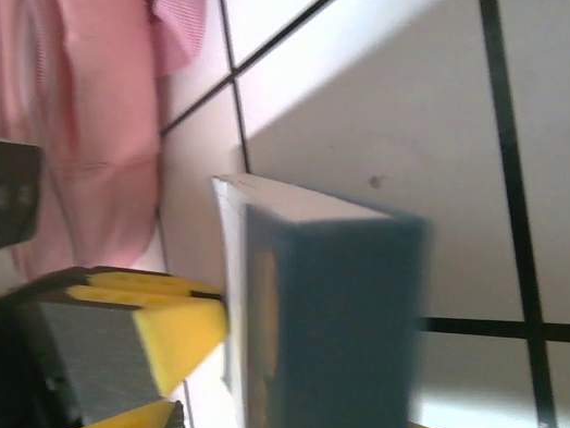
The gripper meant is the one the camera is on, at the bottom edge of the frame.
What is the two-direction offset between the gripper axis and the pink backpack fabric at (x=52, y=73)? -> left 8.7 centimeters; up 6.3 centimeters
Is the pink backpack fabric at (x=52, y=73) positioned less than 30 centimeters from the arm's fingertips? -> yes
